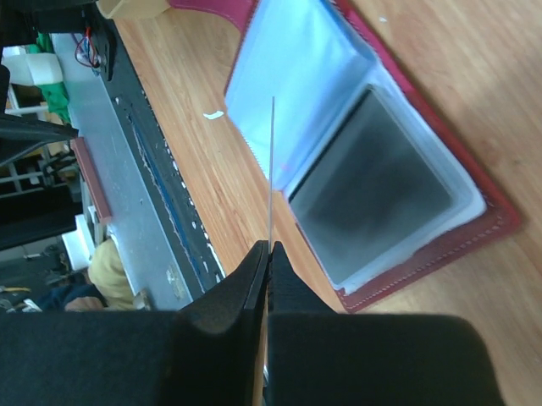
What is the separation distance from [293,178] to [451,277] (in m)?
0.090

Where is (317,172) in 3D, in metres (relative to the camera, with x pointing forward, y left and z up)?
(0.175, -0.022, 0.015)

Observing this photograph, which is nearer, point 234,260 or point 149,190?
point 234,260

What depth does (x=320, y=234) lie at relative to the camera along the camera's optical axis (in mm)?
187

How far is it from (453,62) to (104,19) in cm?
44.5

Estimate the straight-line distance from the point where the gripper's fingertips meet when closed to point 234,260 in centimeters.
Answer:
17.0

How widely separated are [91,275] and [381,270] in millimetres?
947

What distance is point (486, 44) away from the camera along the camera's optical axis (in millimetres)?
108

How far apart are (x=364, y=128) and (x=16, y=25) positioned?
1.505ft

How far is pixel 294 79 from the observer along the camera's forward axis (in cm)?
17.0

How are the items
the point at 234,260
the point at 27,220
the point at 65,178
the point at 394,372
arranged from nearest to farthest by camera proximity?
the point at 394,372
the point at 234,260
the point at 27,220
the point at 65,178

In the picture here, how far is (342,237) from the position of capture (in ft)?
0.567

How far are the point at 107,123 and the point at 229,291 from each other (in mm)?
573

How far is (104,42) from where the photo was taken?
0.446 meters

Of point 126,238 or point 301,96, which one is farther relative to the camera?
point 126,238

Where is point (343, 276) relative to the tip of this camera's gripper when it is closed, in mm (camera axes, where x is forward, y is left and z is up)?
(30, -36, -17)

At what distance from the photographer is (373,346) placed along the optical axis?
0.103 ft

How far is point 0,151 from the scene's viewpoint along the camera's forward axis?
21.6cm

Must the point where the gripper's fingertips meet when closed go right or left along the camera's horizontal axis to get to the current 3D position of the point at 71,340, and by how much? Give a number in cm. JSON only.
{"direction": "left", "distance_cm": 1.7}

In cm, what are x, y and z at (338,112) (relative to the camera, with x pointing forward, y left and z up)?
(15.5, -2.9, 3.9)

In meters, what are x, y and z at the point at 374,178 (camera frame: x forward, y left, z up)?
(0.147, -0.042, 0.010)

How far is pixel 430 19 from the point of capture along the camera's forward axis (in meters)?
0.120

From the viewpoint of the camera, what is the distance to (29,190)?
468.2 cm

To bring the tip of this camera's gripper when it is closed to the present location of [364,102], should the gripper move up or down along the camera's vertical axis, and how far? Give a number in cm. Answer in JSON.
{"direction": "up", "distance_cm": 5.8}

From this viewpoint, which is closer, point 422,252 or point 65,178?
point 422,252

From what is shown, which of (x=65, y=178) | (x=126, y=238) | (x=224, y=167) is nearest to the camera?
(x=224, y=167)

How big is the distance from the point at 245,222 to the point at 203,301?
19.1 cm
